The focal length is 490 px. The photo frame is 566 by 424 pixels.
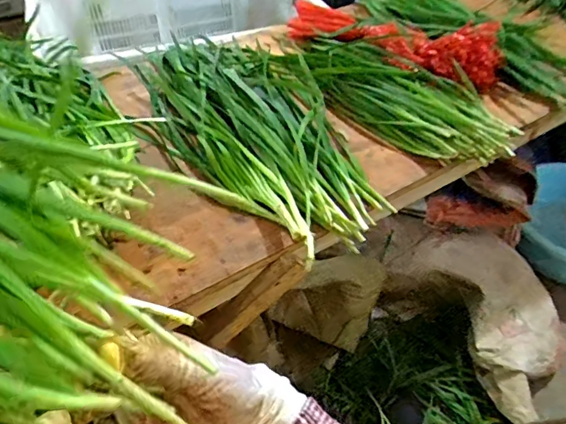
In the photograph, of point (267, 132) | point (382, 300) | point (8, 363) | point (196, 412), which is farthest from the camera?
point (382, 300)

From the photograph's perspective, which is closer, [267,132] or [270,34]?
[267,132]

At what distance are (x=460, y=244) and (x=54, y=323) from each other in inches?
30.36

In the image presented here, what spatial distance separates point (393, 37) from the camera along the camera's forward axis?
718 mm

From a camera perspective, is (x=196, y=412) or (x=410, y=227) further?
(x=410, y=227)

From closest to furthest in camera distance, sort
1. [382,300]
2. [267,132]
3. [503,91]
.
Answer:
[267,132]
[503,91]
[382,300]

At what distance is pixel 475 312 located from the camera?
2.646 feet

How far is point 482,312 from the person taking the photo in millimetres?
807

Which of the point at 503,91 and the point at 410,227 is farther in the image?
the point at 410,227

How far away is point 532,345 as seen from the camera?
79.3 centimetres

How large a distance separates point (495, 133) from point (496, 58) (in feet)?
0.390

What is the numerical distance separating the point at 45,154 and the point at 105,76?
556mm

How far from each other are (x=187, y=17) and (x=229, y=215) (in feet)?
3.281

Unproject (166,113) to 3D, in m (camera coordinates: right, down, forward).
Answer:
(-0.154, -0.130, 0.645)

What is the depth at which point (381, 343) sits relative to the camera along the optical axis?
866 millimetres

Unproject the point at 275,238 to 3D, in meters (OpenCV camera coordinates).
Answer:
(-0.007, 0.027, 0.501)

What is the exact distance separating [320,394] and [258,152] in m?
0.489

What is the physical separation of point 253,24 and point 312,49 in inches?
25.45

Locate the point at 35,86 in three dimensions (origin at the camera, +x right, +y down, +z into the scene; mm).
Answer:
(-303, -153, 596)

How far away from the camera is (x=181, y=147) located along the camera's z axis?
0.612 meters

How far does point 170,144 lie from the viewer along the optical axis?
0.619 m

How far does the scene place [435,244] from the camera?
901 mm

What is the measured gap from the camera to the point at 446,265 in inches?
35.54
